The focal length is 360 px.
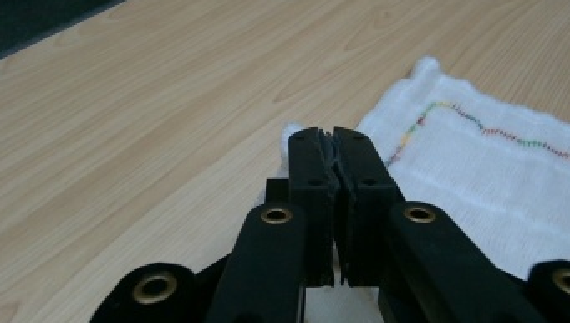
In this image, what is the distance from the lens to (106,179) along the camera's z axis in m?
0.208

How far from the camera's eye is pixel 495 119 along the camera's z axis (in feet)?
0.749

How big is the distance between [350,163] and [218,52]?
0.211 m

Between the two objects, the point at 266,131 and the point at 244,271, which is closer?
the point at 244,271

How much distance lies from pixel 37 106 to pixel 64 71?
3.5 centimetres

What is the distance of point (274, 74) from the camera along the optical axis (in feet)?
0.849

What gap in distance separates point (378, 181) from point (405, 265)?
22 mm

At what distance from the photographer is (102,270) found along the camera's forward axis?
17.6cm

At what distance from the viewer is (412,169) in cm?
20.6

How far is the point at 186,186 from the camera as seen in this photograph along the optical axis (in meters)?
0.203

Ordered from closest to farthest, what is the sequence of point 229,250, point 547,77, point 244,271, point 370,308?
point 244,271 → point 370,308 → point 229,250 → point 547,77

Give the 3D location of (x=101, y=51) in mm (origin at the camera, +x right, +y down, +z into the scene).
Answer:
(-138, -83, 279)

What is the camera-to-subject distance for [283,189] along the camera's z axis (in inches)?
3.77

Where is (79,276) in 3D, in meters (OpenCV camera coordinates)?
(-0.097, 0.055, 0.174)

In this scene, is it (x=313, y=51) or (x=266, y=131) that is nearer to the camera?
(x=266, y=131)

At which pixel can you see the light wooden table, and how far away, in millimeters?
(114,136), 227 millimeters

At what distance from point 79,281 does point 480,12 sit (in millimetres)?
346

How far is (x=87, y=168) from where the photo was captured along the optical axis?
213mm
